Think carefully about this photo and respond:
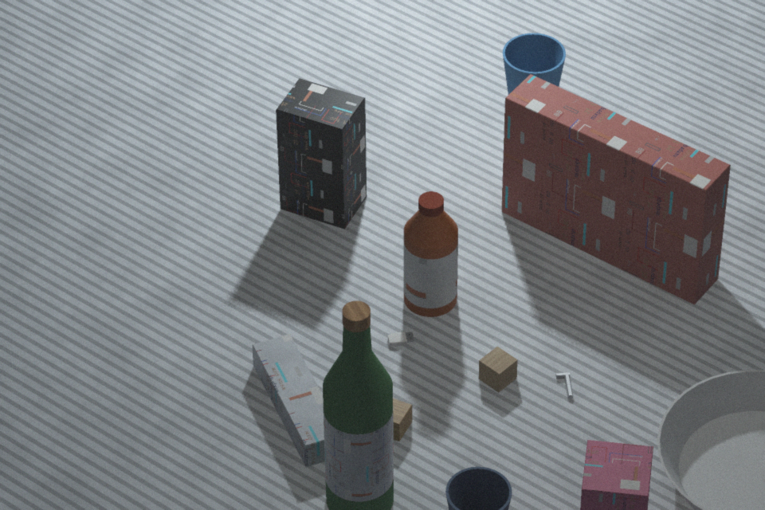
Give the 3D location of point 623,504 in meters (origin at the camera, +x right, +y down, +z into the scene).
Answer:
(0.248, 0.256, 2.827)

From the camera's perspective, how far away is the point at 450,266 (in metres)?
3.256

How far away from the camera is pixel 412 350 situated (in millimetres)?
3262

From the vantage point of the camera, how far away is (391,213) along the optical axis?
343.2cm

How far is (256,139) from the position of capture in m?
3.534

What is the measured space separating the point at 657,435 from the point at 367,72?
2.510 feet

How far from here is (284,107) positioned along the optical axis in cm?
332.6

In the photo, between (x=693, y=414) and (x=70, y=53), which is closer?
(x=693, y=414)

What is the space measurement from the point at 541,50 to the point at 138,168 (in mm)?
540

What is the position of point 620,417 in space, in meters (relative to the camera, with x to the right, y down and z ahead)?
(0.275, 0.188, 3.182)

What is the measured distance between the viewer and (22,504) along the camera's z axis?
3093mm

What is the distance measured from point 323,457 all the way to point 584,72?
0.762 meters

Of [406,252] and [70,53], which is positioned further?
[70,53]

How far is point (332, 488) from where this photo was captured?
304.6 centimetres

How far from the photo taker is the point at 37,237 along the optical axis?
11.175 ft

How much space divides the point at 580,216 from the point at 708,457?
1.223ft

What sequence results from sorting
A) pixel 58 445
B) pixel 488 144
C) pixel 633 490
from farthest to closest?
pixel 488 144
pixel 58 445
pixel 633 490
